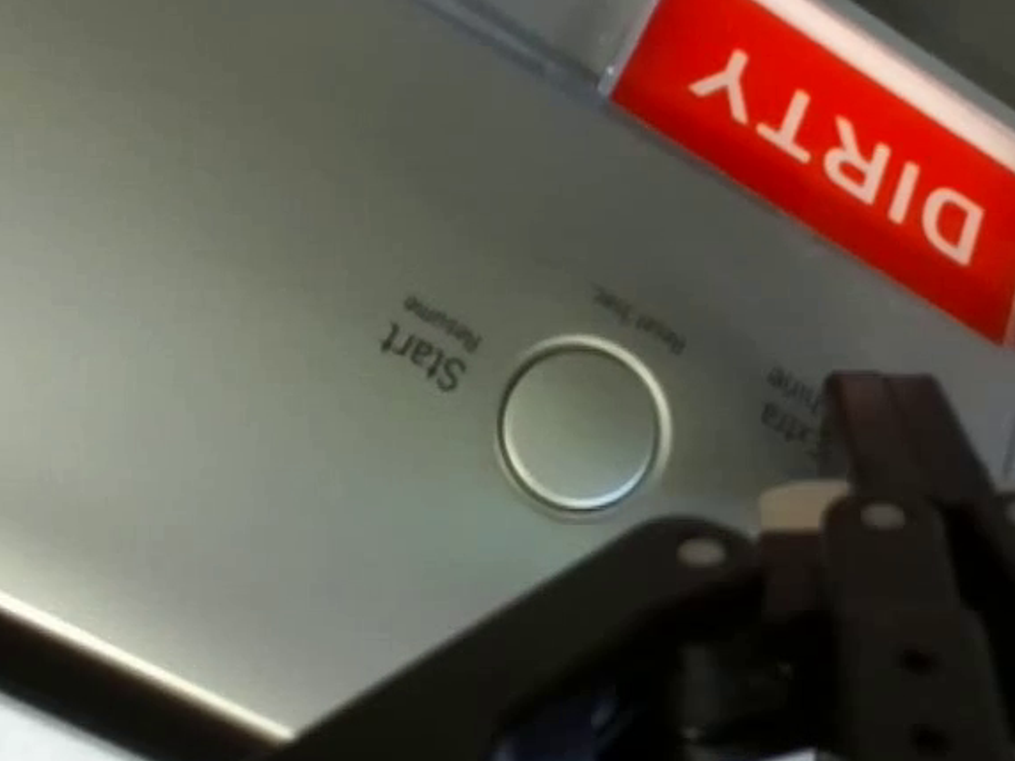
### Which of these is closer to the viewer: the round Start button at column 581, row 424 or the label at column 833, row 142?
It looks like the round Start button is nearer.

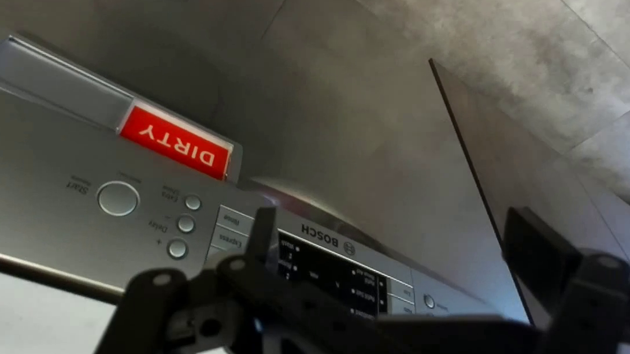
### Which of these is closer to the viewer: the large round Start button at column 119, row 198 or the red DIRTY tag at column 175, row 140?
It looks like the large round Start button is nearer.

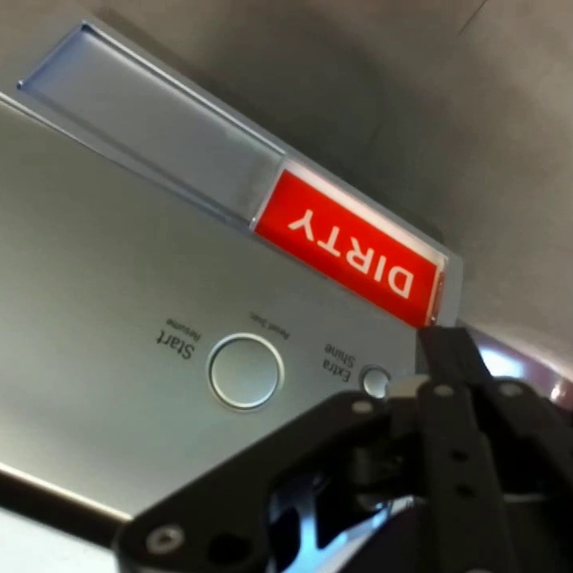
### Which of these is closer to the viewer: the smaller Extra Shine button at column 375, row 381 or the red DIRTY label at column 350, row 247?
It looks like the smaller Extra Shine button is nearer.

